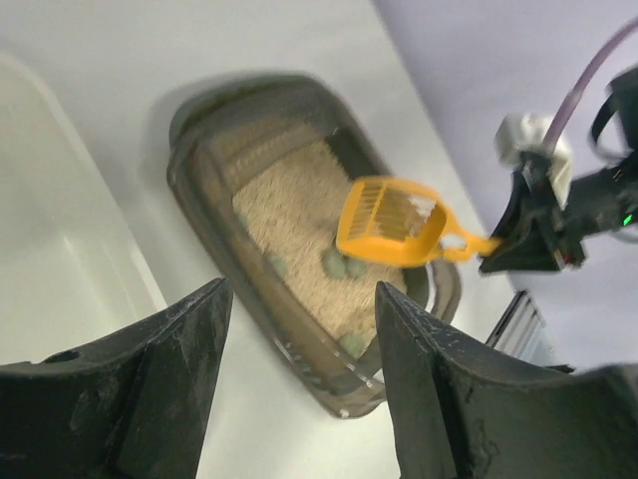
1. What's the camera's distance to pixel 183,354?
around 9.9 cm
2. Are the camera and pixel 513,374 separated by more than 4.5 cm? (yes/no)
yes
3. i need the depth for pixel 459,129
around 78.2 cm
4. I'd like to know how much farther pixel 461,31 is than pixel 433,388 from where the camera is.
around 63.4 cm
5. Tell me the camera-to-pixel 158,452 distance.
around 8.5 cm
